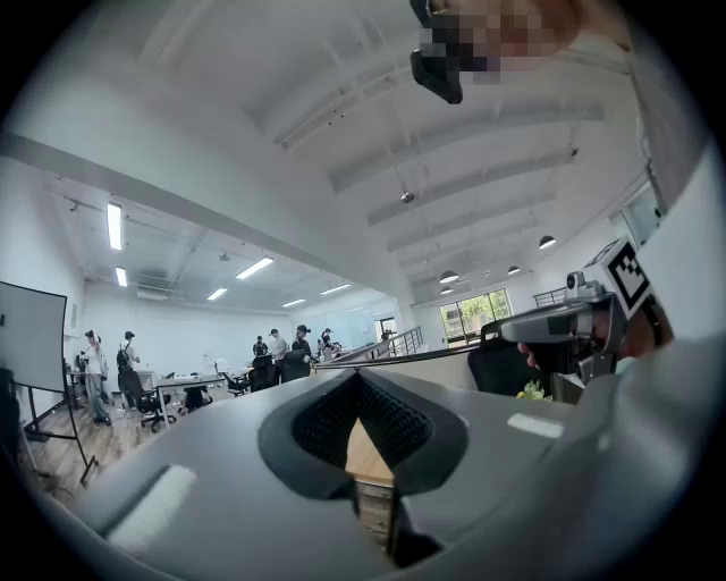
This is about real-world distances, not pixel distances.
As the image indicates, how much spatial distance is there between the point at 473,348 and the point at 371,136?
279.4 centimetres

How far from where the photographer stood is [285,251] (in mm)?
1621

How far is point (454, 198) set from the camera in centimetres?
349.1

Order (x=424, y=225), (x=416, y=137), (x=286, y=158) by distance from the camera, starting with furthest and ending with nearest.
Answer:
(x=424, y=225) > (x=416, y=137) > (x=286, y=158)

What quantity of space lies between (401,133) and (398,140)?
4.48 inches

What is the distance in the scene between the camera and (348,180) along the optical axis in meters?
2.562

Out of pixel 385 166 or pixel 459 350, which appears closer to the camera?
pixel 459 350

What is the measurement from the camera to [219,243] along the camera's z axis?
3.214 meters

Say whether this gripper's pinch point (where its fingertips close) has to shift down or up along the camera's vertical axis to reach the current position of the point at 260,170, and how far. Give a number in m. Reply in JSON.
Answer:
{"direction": "up", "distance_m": 1.169}

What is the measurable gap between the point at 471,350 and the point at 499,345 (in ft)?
0.646

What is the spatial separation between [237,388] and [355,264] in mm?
3914

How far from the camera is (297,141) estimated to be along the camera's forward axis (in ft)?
5.250

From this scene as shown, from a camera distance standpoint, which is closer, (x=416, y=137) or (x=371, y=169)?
(x=416, y=137)

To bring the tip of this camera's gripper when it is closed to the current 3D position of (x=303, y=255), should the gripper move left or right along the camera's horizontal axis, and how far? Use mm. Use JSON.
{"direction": "left", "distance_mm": 608}

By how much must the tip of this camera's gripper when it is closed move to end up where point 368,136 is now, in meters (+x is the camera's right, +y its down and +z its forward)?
(0.129, -2.187, 1.829)

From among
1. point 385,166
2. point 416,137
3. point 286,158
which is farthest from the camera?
point 385,166

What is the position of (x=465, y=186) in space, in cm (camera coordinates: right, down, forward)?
(230.5, -218.2, 300.2)

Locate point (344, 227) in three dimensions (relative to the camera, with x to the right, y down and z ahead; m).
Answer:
(-0.234, -1.001, 2.726)

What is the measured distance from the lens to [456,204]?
3.730 metres

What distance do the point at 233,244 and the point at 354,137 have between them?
340.9cm

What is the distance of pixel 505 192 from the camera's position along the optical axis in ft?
10.522

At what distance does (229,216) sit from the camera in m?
0.999

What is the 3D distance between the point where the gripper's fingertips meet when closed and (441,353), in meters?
1.232

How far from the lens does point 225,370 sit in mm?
3140

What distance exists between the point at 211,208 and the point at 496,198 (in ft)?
18.239

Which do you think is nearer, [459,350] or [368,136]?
[459,350]

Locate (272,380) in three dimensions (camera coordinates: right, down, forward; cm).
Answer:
(-120.4, 130.9, 208.6)
